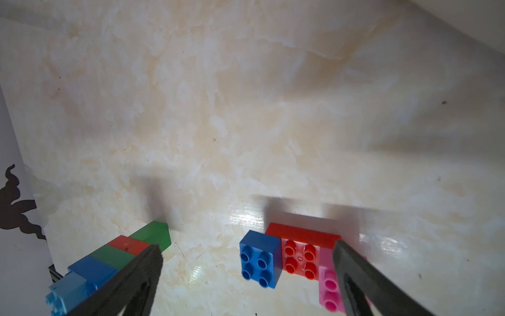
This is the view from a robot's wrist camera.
distance, fingertips to the blue brick at <260, 246>:
6.2 cm
